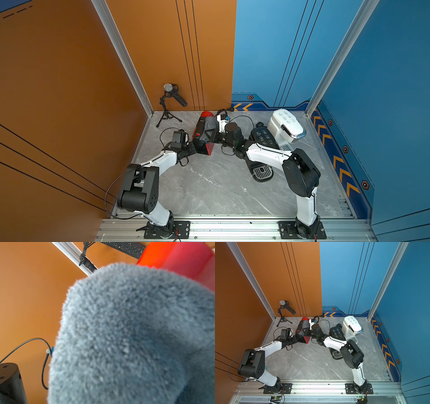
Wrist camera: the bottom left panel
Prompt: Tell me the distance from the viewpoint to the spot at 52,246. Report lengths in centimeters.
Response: 51.0 centimeters

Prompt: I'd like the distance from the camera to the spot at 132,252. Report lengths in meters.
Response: 0.388 meters

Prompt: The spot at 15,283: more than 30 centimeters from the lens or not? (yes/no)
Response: Yes

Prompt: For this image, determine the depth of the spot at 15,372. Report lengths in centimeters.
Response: 14.8 centimeters

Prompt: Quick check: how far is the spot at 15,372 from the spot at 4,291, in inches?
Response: 16.0 inches

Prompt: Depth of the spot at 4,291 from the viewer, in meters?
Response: 0.416 meters

